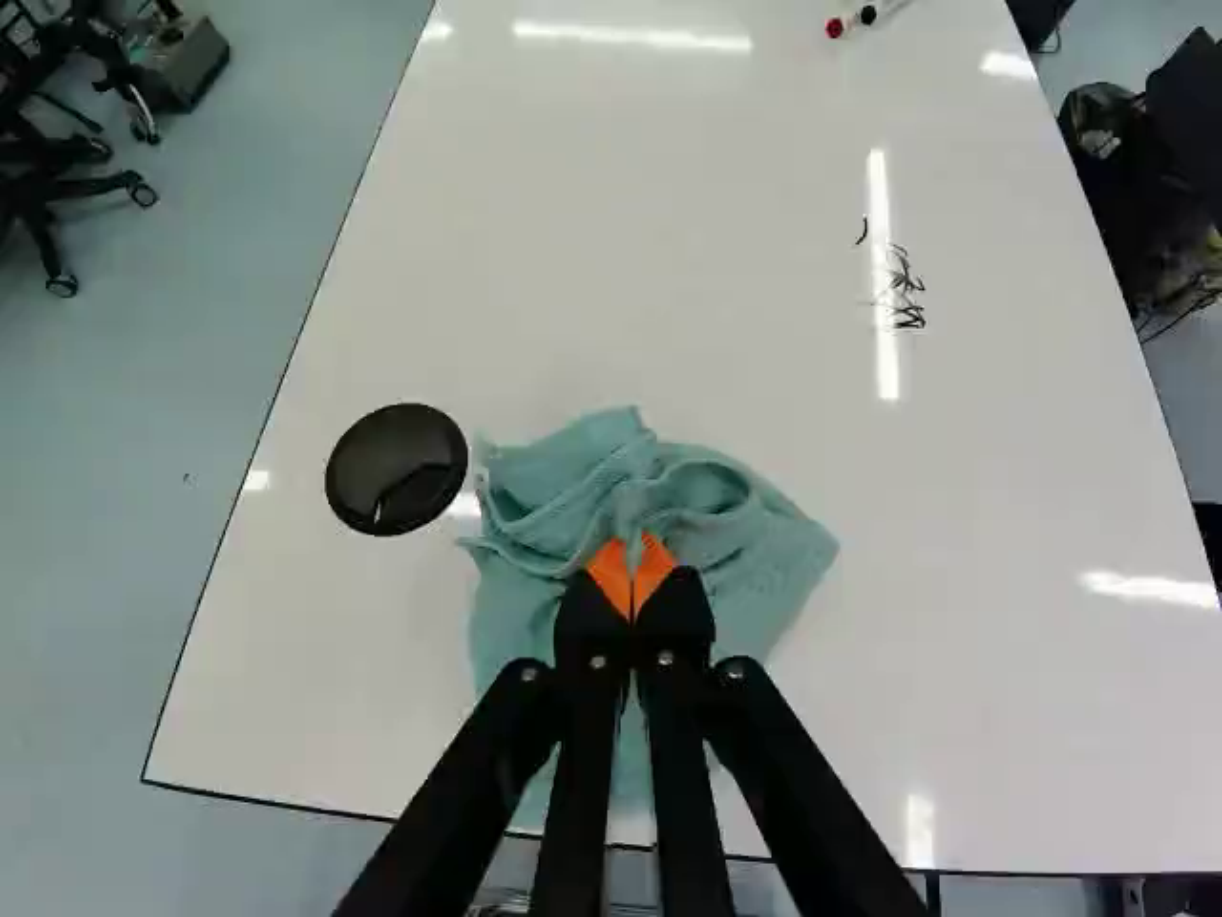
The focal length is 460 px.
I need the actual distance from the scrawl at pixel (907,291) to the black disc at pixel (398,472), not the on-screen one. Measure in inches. ~14.8 in
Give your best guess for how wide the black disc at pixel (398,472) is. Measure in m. ~0.091 m
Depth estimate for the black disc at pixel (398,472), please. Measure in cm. ~28.7 cm
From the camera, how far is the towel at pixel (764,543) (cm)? ~21.3 cm
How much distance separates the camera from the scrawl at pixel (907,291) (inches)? ~13.0 in
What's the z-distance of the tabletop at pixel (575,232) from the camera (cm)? ~35.1 cm
